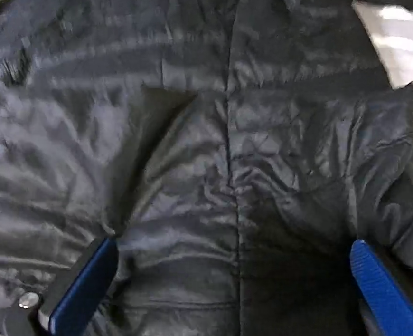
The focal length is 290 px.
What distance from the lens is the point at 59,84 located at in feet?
0.59

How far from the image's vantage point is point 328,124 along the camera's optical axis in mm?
120

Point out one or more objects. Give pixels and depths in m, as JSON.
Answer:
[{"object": "black jacket", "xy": [190, 130], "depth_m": 0.142}]

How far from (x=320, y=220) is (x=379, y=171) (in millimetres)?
31

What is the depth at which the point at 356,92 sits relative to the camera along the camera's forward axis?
5.74 inches

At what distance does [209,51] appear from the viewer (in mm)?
177

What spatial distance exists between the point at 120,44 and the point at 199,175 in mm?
127

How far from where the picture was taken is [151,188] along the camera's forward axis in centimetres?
13.3

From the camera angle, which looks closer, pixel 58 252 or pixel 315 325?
pixel 315 325

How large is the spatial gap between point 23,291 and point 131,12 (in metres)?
0.22

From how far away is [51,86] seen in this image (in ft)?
0.58

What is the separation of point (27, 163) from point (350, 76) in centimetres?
19.6

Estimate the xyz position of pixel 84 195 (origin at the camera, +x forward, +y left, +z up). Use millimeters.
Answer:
(133, 59, -14)

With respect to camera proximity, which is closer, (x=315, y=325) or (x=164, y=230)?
(x=315, y=325)

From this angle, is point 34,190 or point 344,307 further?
point 34,190

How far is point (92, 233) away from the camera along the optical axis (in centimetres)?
12.3

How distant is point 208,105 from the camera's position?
0.15m

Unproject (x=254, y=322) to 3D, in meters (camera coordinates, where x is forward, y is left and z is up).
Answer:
(0.094, -0.016, -0.056)
